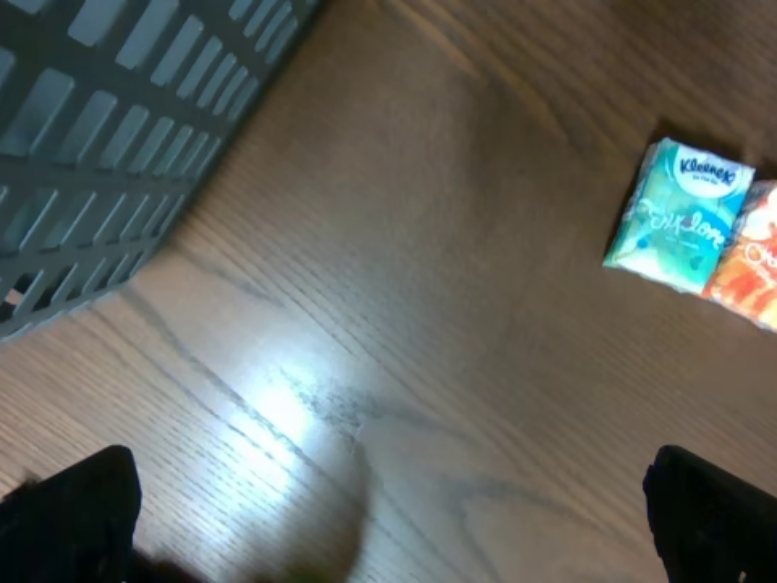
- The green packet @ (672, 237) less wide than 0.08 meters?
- Yes.
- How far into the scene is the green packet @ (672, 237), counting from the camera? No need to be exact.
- About 0.28 meters.
